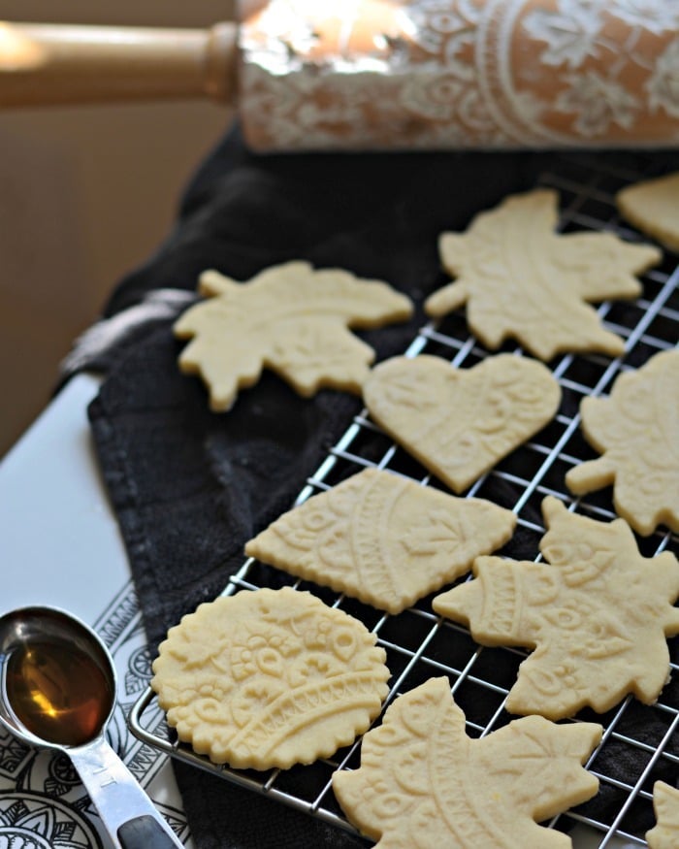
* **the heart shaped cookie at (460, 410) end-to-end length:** 5.5 cm
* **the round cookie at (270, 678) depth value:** 47.3 cm
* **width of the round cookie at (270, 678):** 6.2 cm
